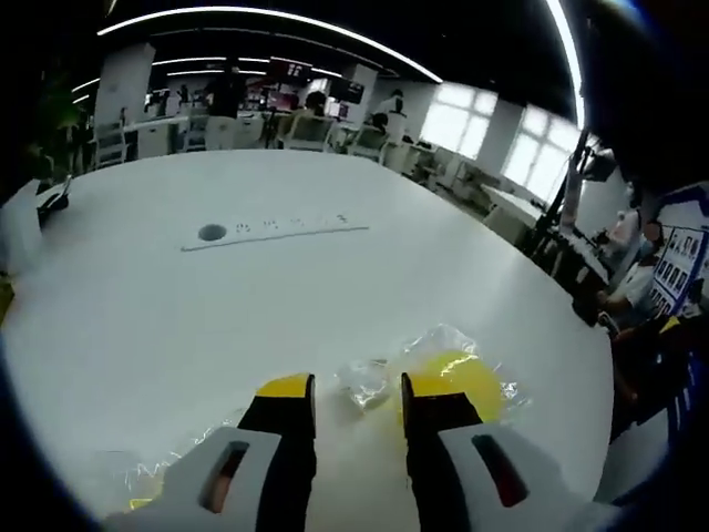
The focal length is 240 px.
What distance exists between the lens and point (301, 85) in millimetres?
2415

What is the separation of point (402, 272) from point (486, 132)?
5.104m

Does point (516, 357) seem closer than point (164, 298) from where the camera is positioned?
No

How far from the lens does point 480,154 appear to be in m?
3.986

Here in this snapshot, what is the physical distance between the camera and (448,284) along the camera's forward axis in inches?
12.64

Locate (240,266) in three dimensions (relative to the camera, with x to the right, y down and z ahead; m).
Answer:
(-0.132, 0.000, 0.240)

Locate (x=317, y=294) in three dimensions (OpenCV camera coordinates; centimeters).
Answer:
(-4.3, 2.9, 23.9)

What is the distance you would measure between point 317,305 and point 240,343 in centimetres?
8.5

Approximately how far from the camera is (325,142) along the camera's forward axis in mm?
2334

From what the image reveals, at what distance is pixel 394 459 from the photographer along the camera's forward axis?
0.123m

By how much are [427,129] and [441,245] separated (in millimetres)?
5548

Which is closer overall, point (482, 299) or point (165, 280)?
point (165, 280)

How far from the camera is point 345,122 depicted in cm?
310.6

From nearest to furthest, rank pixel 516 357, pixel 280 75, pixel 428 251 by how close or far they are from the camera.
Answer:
pixel 516 357
pixel 428 251
pixel 280 75

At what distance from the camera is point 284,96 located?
96.98 inches

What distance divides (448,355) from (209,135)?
2737 millimetres

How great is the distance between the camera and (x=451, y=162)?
13.879 ft
